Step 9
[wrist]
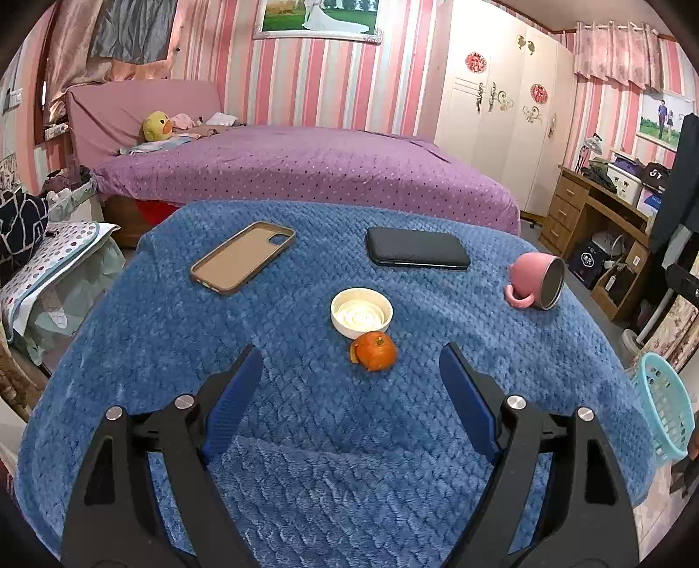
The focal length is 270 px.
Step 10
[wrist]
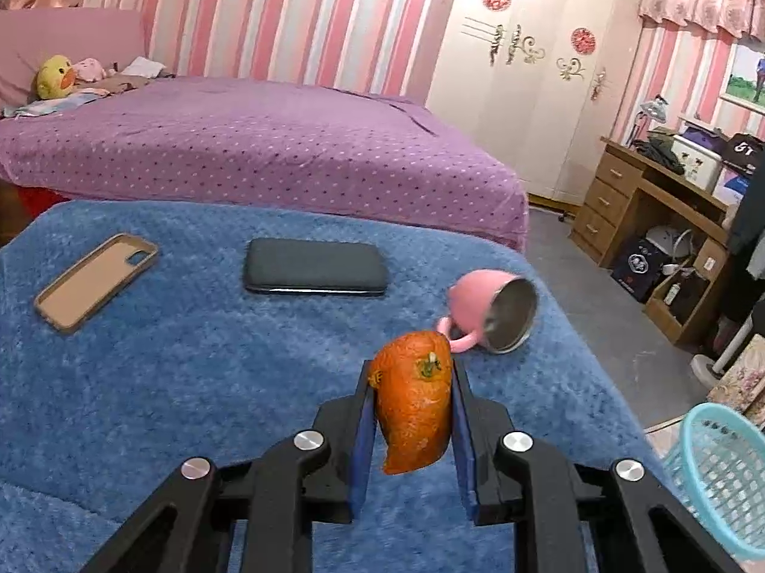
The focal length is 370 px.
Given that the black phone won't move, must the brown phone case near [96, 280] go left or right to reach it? right
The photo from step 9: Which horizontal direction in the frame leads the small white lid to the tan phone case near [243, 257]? left
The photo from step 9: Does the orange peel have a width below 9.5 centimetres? yes
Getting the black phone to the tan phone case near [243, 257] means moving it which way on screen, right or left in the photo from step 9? left
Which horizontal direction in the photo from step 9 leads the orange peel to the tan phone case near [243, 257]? left
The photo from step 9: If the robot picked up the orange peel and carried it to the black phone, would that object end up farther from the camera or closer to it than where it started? farther
